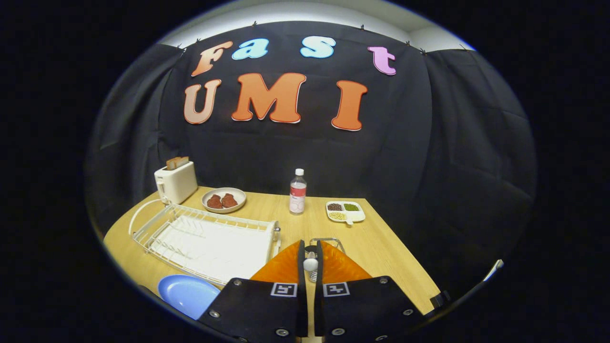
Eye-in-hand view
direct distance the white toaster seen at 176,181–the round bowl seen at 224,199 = 229 mm.
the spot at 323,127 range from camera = 693 mm.
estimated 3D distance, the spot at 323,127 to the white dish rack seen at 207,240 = 689 mm.
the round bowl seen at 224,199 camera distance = 562 mm.
